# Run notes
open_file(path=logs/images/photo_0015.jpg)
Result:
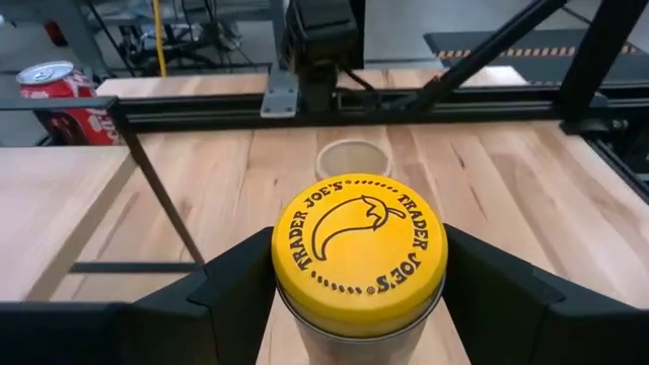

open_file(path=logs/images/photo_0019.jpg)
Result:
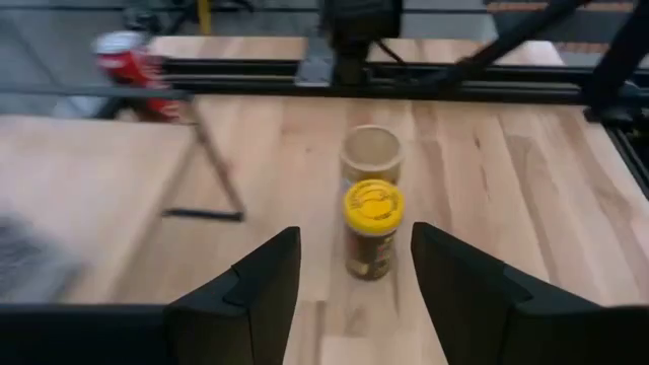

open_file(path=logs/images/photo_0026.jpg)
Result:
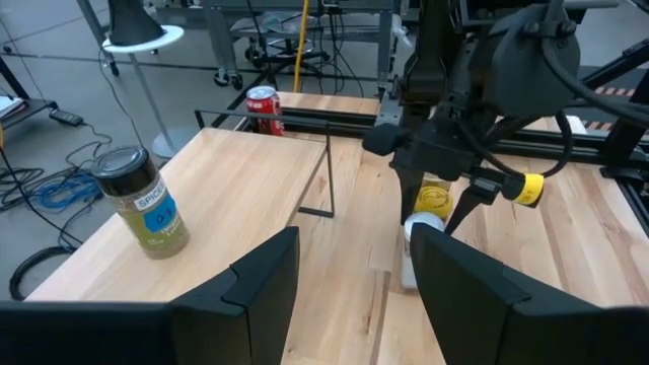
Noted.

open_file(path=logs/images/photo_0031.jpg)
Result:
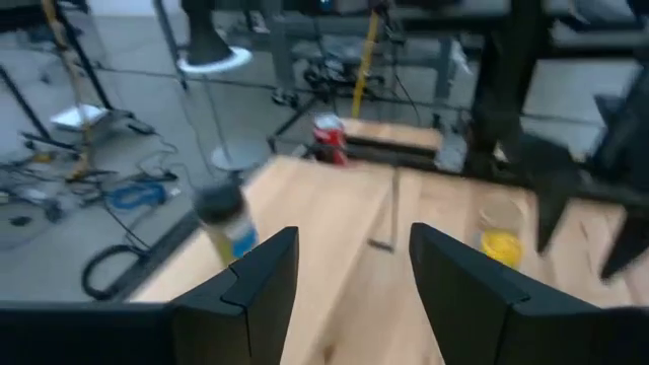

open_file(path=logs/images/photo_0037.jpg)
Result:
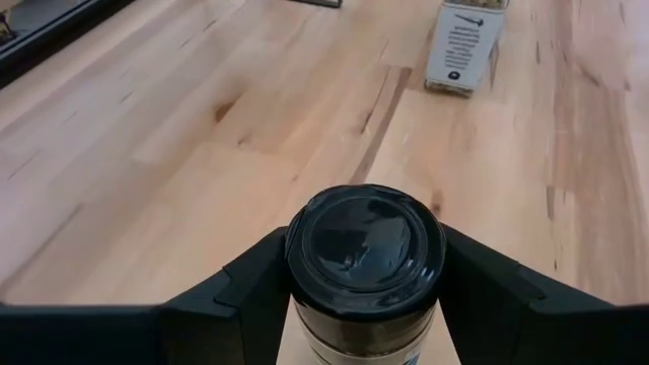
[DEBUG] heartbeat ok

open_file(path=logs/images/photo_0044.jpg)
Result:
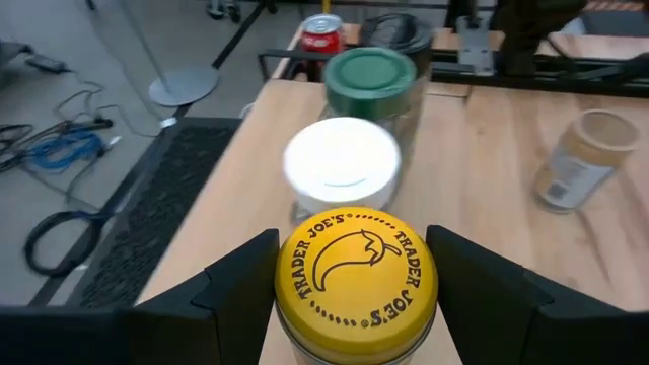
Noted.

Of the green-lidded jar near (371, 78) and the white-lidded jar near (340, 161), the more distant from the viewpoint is the green-lidded jar.
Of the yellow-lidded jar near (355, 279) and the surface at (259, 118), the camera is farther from the surface at (259, 118).
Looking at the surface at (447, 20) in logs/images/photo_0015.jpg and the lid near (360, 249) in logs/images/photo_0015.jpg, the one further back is the surface at (447, 20) in logs/images/photo_0015.jpg.
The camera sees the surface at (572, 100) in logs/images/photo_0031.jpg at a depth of 2.544 m.
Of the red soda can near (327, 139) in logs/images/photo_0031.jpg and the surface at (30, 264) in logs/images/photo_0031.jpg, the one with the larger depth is the surface at (30, 264) in logs/images/photo_0031.jpg.
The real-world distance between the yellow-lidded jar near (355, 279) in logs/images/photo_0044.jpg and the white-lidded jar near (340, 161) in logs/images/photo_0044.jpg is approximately 0.051 m.
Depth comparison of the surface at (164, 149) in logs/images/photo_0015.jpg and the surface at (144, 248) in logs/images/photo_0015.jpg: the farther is the surface at (164, 149) in logs/images/photo_0015.jpg.
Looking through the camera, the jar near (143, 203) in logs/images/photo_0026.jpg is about 0.274 m away.
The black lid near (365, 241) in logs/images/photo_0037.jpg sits 0.088 m from the camera.
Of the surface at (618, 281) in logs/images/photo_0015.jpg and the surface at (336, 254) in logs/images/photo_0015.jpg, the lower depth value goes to the surface at (336, 254) in logs/images/photo_0015.jpg.
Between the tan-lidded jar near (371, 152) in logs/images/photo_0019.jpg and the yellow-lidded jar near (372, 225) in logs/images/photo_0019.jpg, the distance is 0.076 m.
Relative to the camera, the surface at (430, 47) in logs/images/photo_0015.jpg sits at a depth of 2.550 m.
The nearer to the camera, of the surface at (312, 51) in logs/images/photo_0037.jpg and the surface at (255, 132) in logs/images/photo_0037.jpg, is the surface at (255, 132) in logs/images/photo_0037.jpg.
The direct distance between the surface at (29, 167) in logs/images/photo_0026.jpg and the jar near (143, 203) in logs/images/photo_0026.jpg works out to 2.399 m.
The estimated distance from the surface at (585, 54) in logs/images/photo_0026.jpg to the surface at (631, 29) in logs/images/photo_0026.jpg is 0.933 m.
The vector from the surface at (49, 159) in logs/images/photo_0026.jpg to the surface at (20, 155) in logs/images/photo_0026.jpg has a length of 0.229 m.
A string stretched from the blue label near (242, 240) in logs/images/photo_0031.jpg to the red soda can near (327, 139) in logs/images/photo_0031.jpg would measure 0.379 m.
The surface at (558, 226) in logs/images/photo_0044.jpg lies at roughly 0.381 m from the camera.
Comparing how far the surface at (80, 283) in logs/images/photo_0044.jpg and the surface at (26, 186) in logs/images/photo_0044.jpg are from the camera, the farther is the surface at (26, 186) in logs/images/photo_0044.jpg.
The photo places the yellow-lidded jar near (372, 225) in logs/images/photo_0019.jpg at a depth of 0.252 m.
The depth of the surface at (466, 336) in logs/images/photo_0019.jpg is 0.072 m.
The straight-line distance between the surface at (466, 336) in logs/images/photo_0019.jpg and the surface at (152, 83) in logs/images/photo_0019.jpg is 0.485 m.
